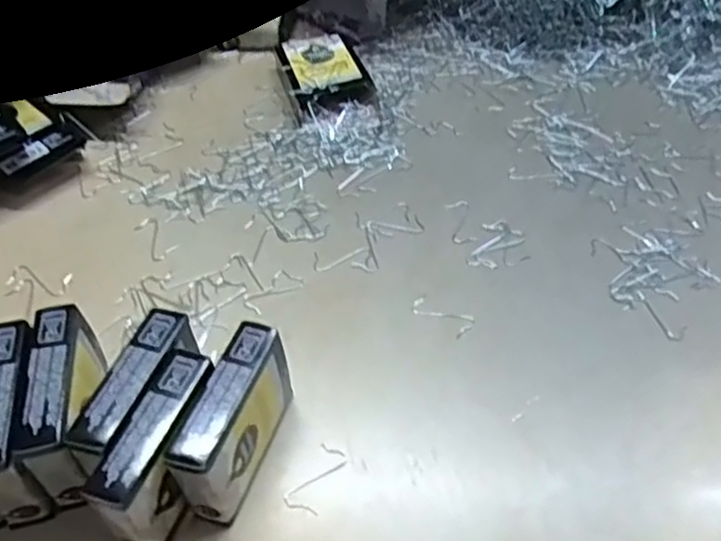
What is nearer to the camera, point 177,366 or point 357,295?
point 177,366

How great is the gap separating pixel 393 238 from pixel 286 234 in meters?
0.07

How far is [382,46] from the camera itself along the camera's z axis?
22.69 inches

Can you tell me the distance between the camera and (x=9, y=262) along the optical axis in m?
0.43

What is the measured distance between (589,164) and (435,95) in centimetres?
12.5

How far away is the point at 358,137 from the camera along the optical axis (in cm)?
49.4

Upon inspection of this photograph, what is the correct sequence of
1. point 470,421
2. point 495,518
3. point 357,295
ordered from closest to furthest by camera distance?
point 495,518 < point 470,421 < point 357,295

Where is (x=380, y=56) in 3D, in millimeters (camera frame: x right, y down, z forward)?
(16, -169, 565)

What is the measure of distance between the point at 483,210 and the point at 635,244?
93 millimetres

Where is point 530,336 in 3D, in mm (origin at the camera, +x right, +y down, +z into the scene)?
(92, 35, 389)

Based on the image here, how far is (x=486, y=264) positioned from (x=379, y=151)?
0.12 m

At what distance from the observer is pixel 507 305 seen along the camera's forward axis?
40.1 cm

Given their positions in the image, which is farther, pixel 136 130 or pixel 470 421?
pixel 136 130

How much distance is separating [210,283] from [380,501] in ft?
0.53

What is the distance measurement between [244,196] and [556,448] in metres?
0.24

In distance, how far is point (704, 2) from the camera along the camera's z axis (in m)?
0.55

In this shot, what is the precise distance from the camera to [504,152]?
49.0 centimetres

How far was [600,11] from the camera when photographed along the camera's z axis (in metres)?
0.55

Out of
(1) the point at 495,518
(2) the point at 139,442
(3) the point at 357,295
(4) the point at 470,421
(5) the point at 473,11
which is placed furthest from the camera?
(5) the point at 473,11

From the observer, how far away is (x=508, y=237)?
433mm

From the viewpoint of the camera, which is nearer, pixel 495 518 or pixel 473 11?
pixel 495 518

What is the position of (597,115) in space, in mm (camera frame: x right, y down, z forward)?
(170, -111, 515)

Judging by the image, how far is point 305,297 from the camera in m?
0.41
